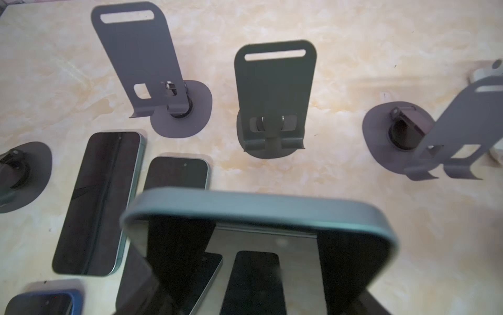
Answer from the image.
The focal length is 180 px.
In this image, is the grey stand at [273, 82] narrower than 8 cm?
Yes.
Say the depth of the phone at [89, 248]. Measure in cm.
Approximately 18.1 cm.
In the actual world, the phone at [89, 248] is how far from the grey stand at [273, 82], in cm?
roughly 23.5 cm
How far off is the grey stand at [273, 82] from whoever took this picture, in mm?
That's 128 mm.
